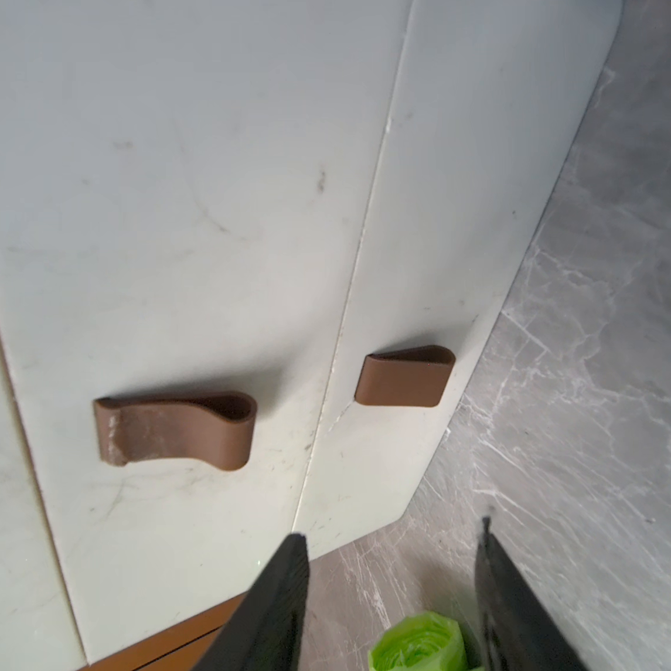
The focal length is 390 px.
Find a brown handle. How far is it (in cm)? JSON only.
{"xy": [405, 376], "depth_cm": 14.8}
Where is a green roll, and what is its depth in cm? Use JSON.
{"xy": [417, 659], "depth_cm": 19.2}
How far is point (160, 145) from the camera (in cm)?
7.5
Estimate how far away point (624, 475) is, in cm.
13.2
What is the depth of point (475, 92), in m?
0.106
